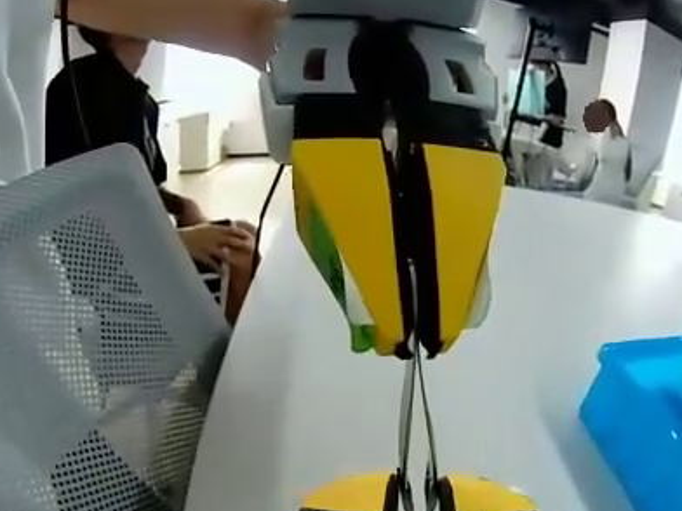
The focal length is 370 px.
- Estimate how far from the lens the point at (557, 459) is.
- 15.5 cm.
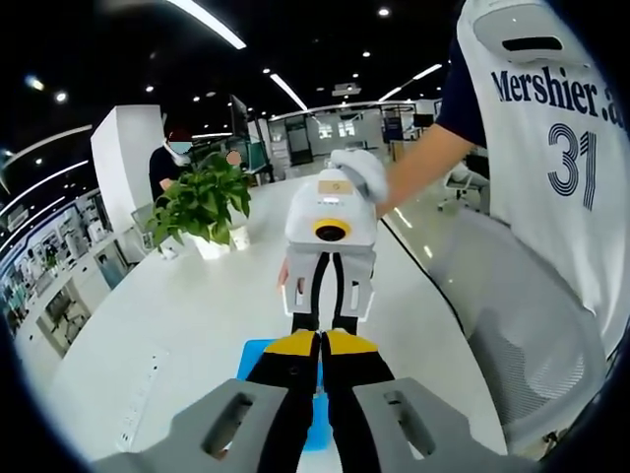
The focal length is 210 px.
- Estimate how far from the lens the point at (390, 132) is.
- 515.6 cm.
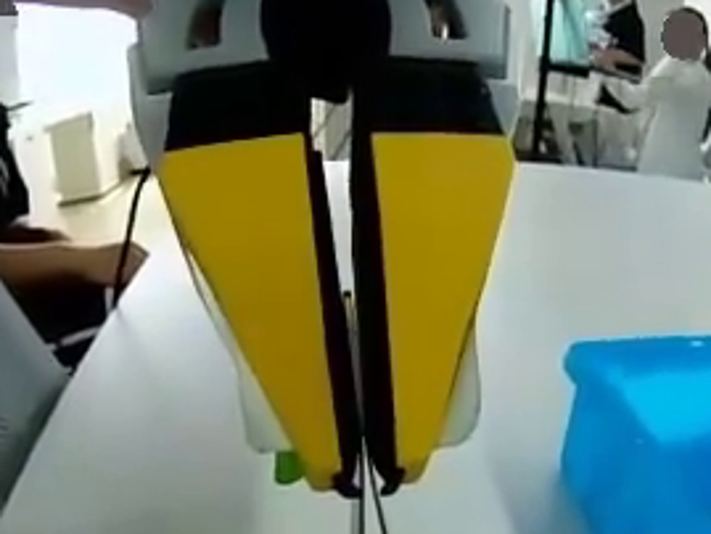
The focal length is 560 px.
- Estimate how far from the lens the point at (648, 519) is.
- 13.3 cm.
